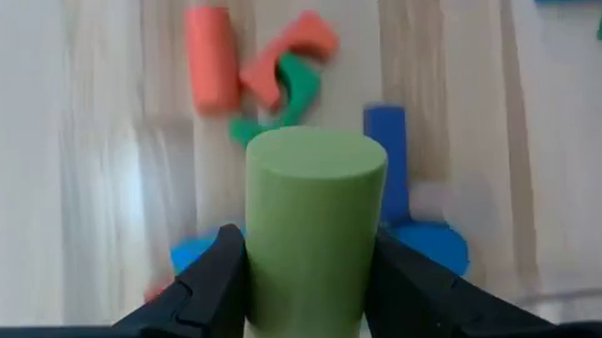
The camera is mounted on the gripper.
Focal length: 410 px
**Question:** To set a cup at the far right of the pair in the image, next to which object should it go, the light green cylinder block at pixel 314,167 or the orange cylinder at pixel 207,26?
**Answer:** the light green cylinder block

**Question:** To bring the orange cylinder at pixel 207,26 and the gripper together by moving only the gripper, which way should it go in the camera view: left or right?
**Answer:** left

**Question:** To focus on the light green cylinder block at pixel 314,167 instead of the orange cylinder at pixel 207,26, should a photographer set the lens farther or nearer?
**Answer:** nearer

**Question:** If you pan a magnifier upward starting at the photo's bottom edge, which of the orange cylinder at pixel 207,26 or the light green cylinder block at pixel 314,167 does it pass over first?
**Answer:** the light green cylinder block

